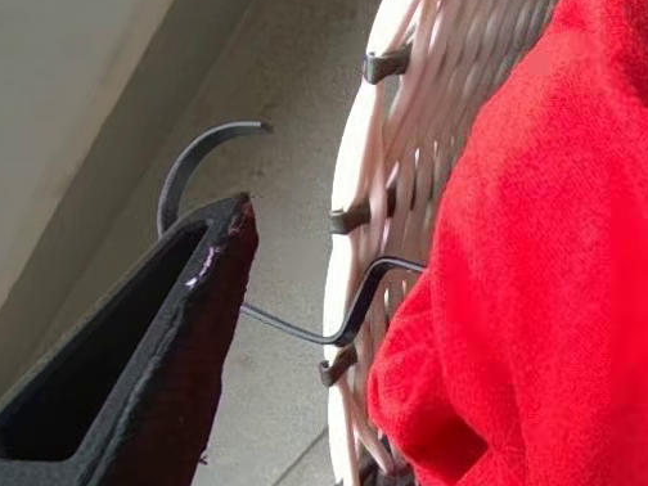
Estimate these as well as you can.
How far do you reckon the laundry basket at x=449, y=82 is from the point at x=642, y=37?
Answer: around 8.7 cm
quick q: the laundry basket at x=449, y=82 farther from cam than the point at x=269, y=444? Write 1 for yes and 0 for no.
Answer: 0
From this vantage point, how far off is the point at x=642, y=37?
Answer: around 11.5 cm
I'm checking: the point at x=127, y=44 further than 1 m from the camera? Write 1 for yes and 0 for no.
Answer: 0
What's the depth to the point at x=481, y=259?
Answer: around 13.3 cm
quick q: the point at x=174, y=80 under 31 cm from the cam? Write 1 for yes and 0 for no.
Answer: 0
